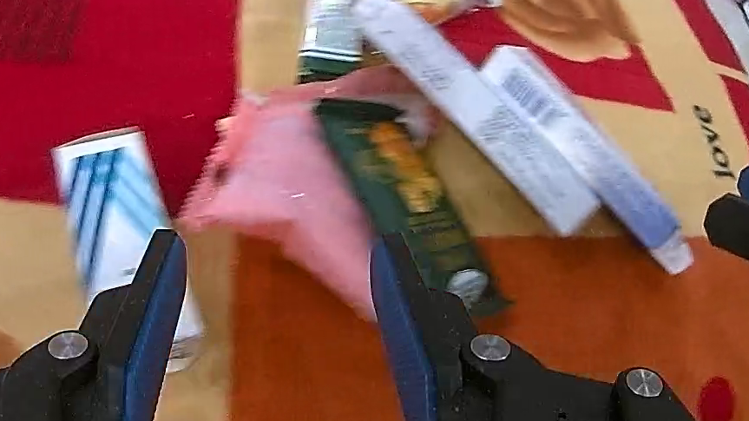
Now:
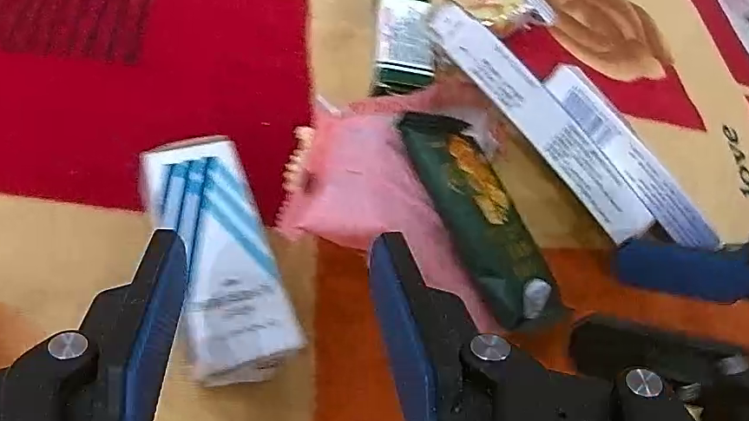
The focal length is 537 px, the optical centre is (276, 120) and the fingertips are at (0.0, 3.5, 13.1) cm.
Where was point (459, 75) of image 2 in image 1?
[386, 59]
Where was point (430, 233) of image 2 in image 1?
[349, 223]
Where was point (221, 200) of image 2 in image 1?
[126, 191]
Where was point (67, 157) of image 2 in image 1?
out of view
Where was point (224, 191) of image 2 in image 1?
[129, 182]
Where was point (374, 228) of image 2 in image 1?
[281, 217]
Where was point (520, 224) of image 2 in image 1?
[452, 212]
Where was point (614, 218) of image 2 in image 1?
[555, 203]
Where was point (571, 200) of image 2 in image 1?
[506, 186]
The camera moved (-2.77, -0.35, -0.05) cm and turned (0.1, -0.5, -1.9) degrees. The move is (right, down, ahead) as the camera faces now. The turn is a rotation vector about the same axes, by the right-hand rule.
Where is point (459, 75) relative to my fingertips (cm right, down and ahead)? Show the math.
Match in image 1: (386, 59)
Lens distortion: too large to triangulate
Depth: about 20.5 cm
Right of the camera: about 7.3 cm
Down from the camera: about -1.8 cm
From the fingertips = (right, down, depth) - fingertips = (7.3, -1.8, 20.5) - (0.0, 3.5, 13.1) = (7.3, -5.3, 7.4) cm
If I closed now, would that point be between the fingertips? no
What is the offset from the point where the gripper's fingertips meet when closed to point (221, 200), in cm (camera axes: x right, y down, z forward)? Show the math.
Match in image 1: (126, 191)
Lens distortion: small
Corrected for the turn = (126, 191) rotated by (-0.1, 0.5, 1.9) degrees = (129, 187)
Parallax in x = 129 - 221 = -92 px
Pixels from centre = 129 - 276 = -147 px
Depth = (focal length * move right - pixels from centre * move ahead) / parallax = (537 * (-2.77) - (-147) * (-0.05)) / (-92) = (-1487.49 - 7.35) / (-92) = -1494.84 / (-92) = 16.2 cm
Right of the camera = (x - centre x) * depth / focal length = (221 - 276) * 16.2 / 537 = -1.7 cm
Down from the camera = (y - centre y) * depth / focal length = (200 - 120) * 16.2 / 537 = 2.4 cm
From the fingertips = (right, down, depth) - fingertips = (-1.7, 2.4, 16.2) - (0.0, 3.5, 13.1) = (-1.7, -1.1, 3.1) cm
If I closed now, would that point be between the fingertips? no
